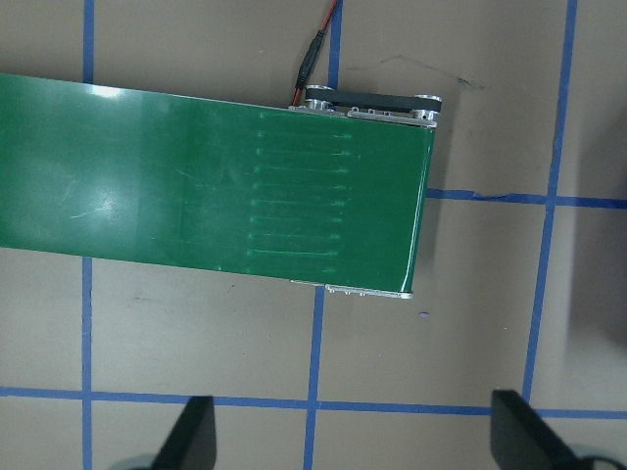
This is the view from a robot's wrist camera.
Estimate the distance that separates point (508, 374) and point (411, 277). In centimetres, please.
19.4 centimetres
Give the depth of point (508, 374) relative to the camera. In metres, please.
0.501 metres
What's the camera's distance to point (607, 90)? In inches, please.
18.2 inches
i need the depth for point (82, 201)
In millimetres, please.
397 millimetres
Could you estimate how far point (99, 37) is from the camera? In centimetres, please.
44.1 centimetres
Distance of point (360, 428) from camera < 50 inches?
yes
